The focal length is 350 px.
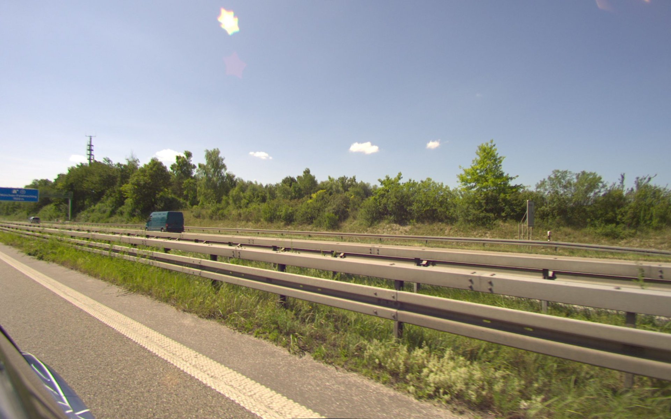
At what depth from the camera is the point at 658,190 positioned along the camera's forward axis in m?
23.9

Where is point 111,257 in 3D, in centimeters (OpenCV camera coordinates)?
(-628, 137, 1002)

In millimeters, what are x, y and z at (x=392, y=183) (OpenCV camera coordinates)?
(6917, -2712, 38393)

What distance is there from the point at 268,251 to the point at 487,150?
28613mm

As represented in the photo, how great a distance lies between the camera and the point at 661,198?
2348 centimetres

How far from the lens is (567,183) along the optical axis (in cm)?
2591

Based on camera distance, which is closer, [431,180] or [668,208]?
[668,208]

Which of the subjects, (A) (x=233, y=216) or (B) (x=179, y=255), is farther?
(A) (x=233, y=216)

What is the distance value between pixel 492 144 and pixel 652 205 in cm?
1225

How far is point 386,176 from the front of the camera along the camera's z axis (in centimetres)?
3881

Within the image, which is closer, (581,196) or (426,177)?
(581,196)

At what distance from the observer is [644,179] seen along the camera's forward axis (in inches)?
997

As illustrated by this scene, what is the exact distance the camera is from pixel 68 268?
9.55 m

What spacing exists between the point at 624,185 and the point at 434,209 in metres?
14.3

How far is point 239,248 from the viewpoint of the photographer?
33.8 feet

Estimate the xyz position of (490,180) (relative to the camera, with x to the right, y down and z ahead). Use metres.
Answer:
(13.91, -2.33, 30.24)

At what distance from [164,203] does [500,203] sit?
200 ft

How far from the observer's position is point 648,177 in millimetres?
25568

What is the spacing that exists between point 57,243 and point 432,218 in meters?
29.3

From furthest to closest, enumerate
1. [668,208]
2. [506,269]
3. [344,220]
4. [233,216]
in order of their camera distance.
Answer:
[233,216] → [344,220] → [668,208] → [506,269]

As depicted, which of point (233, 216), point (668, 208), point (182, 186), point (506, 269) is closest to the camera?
point (506, 269)

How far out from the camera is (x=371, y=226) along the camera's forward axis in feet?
123

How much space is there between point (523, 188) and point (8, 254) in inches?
1384
